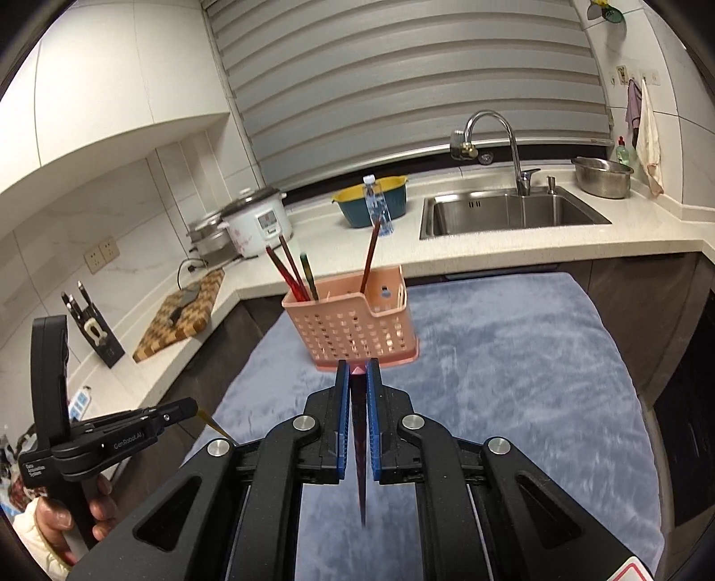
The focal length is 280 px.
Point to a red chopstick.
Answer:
[359,452]

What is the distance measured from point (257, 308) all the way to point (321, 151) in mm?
734

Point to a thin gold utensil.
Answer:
[214, 425]

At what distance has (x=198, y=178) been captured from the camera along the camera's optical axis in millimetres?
1112

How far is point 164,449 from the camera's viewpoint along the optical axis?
48.4cm

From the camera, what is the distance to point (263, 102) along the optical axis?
3.194 ft

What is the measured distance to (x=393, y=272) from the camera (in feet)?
1.349

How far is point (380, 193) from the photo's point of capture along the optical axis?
735 millimetres

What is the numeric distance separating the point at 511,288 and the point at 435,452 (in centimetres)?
52.1

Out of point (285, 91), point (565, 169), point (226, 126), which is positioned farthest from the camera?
point (226, 126)

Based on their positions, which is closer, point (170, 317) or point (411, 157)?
point (170, 317)

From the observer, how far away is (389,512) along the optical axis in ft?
0.789

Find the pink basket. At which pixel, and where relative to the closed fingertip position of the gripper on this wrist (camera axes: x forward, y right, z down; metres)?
(352,330), offset (0.281, -0.011, 0.009)

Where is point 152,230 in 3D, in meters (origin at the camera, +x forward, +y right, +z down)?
(1.000, -0.971, -0.326)

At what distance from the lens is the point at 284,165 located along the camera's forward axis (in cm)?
115.0

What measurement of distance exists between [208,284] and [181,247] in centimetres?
54.6

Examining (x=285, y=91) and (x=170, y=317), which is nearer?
(x=170, y=317)

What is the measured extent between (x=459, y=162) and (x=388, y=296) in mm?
893

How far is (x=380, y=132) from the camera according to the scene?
0.979 meters

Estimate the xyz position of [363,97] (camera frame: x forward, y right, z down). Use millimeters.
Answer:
(900, 18, -818)
